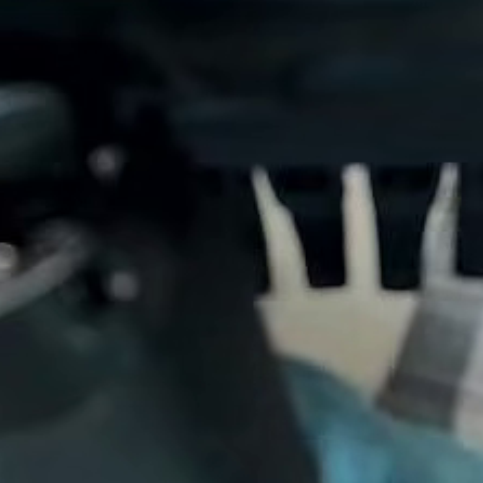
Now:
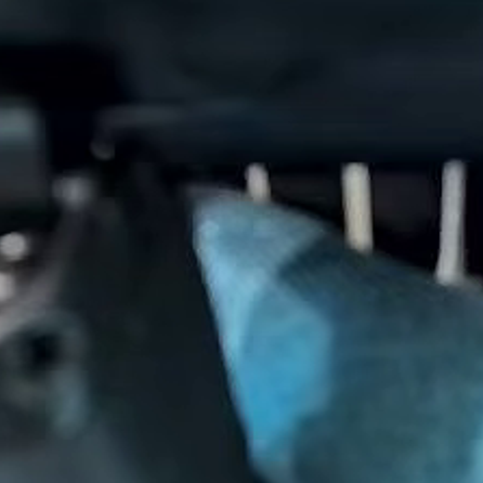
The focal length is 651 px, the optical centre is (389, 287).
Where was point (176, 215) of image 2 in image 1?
moved
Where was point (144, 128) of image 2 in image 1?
on the gripper
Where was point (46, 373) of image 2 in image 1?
on the gripper
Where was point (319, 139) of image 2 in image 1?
on the gripper
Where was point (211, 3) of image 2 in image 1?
on the gripper
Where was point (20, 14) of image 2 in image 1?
on the gripper
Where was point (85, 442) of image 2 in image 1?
on the gripper
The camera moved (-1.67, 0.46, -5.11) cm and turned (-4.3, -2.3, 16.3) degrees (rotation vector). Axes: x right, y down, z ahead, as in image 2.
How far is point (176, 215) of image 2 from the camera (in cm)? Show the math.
Match in image 1: it moved, so can't triangulate
Estimated depth ≈ 8.0 cm
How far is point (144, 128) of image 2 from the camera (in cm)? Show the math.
Match in image 1: it moves with the camera, so can't triangulate
Estimated depth ≈ 7.0 cm
